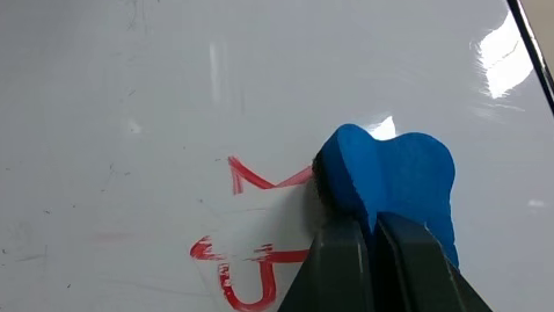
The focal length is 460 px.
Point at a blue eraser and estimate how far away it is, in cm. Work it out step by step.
Position in the image: (402, 174)
Endpoints: (321, 158), (448, 203)
Apparent span = √((448 − 321)² + (203 − 158)²) = 135 px
Real span ≈ 3.4 cm
Depth = focal length × real span / apparent span = 460 × 3.4 / 135 = 11.6 cm
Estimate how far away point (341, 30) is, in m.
0.148
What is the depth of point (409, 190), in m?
0.109
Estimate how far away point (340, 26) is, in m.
0.149
